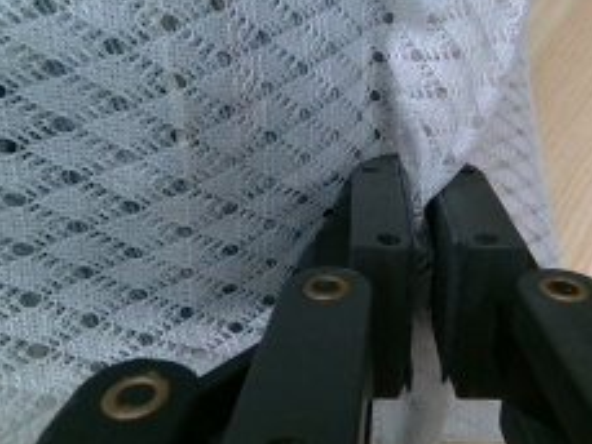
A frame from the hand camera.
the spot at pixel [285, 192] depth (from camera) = 10.5 cm.
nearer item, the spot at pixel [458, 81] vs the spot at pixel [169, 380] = The spot at pixel [169, 380].
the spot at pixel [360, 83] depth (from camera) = 10.3 cm.
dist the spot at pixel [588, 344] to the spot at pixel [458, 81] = 5.7 cm.
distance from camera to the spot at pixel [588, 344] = 5.9 cm.
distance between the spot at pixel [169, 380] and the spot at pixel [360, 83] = 6.3 cm.
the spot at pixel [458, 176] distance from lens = 10.1 cm.
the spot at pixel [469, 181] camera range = 9.8 cm.
